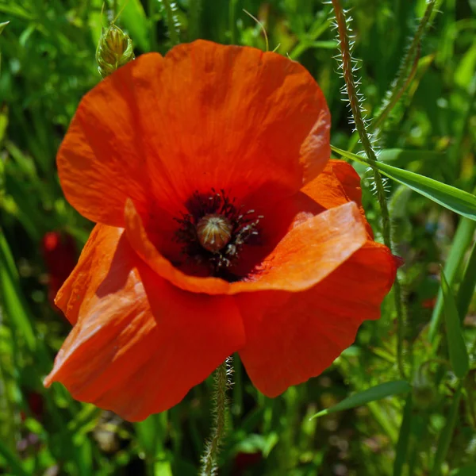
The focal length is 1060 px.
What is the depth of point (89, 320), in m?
0.200
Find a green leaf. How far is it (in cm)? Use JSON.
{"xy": [454, 332], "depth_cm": 22.8}
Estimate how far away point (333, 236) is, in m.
0.203
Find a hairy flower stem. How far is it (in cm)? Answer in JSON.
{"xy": [217, 419], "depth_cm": 22.3}
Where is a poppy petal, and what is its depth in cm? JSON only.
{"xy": [193, 131], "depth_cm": 21.4}
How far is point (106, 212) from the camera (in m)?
0.208
